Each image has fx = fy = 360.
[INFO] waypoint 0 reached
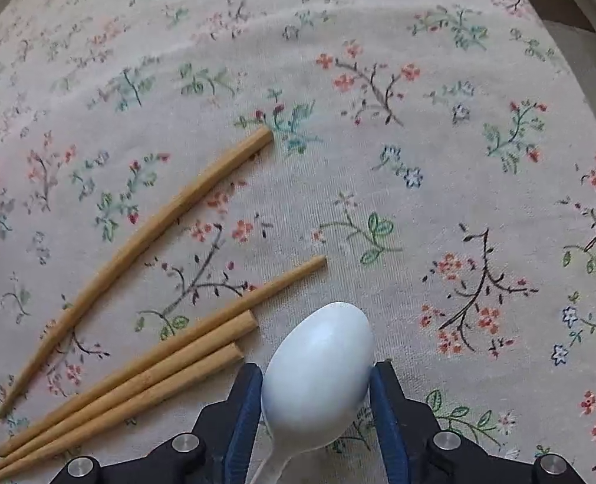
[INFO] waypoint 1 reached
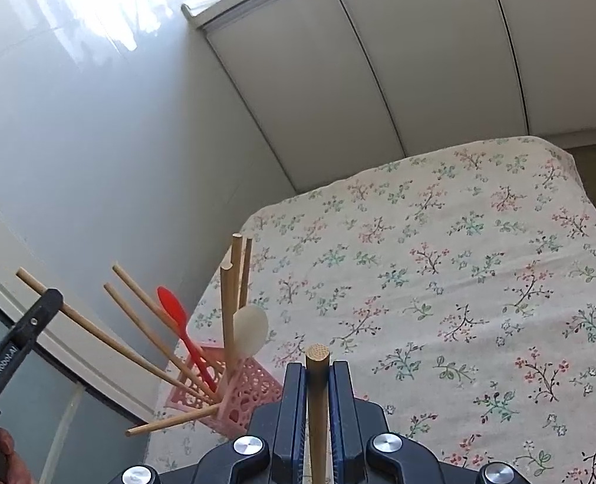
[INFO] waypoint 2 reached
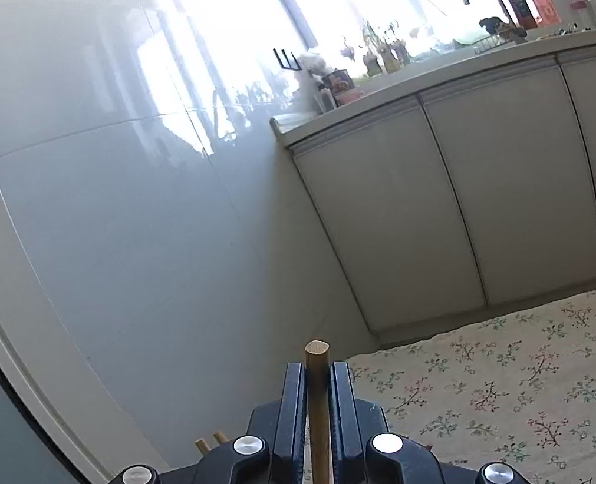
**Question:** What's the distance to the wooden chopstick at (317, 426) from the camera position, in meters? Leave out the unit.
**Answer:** 0.115

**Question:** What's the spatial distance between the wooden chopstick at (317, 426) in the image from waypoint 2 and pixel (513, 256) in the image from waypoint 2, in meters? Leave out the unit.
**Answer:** 0.981

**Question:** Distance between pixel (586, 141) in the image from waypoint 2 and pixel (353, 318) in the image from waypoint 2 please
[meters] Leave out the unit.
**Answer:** 0.876

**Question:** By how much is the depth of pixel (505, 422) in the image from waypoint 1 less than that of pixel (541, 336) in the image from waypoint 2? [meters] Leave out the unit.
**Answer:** 0.197

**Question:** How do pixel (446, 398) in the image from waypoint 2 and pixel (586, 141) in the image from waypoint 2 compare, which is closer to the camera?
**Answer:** pixel (446, 398) in the image from waypoint 2

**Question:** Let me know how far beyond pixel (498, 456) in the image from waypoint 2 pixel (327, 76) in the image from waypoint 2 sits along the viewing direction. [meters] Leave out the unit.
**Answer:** 1.121

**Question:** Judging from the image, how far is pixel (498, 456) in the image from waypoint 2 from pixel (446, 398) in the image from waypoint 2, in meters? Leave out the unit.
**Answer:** 0.136

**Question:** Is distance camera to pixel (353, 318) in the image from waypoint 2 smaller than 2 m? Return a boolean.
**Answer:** True

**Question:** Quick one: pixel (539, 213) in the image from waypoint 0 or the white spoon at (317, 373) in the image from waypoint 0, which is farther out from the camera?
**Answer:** pixel (539, 213) in the image from waypoint 0

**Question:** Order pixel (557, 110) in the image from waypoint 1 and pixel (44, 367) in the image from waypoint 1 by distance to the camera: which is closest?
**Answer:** pixel (44, 367) in the image from waypoint 1

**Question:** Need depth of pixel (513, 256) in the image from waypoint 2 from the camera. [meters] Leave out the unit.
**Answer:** 0.892

